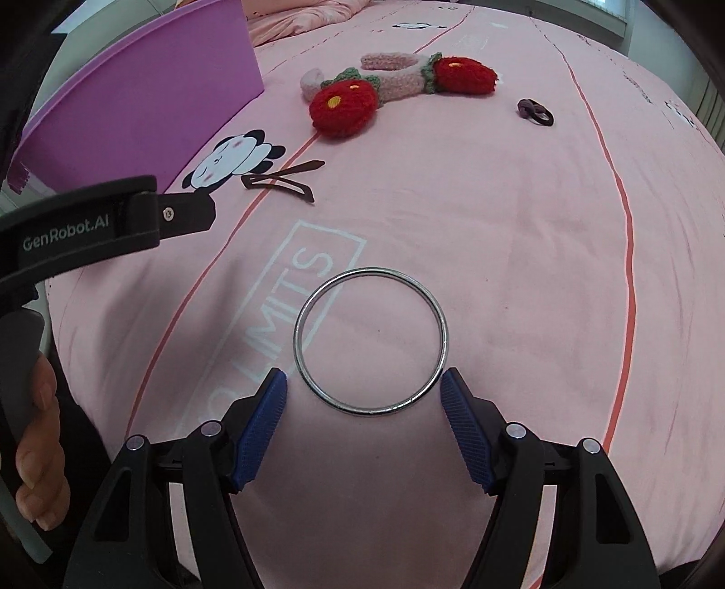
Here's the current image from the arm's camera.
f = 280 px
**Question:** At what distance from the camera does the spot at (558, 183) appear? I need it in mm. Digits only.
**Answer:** 145

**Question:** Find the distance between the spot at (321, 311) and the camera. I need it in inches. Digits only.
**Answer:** 5.4

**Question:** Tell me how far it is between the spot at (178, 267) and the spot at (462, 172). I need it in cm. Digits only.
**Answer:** 20.9

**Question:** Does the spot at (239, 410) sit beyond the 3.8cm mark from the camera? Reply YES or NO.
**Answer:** YES

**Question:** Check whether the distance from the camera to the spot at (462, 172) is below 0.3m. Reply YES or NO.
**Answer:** YES

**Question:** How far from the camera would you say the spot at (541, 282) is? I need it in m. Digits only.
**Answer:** 0.123

